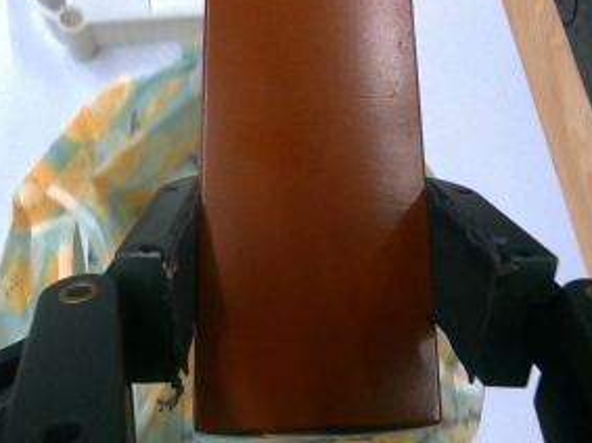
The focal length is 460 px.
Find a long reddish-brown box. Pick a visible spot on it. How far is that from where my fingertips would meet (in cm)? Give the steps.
Where the fingertips would meet: pixel (302, 218), depth ≈ 11.2 cm
Long reddish-brown box: pixel (314, 364), depth ≈ 8.0 cm
Ahead = object depth − fingertip depth = 8.0 − 11.2 = -3.2 cm
Right of the fingertips ≈ 0.0 cm
Down from the fingertips ≈ 2.4 cm
Distance = √(ahead² + right² + down²) = √((-3.2)² + 0.0² + 2.4²) = 4.0 cm
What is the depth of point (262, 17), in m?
0.093
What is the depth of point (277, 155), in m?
0.088
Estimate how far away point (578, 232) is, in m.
0.374
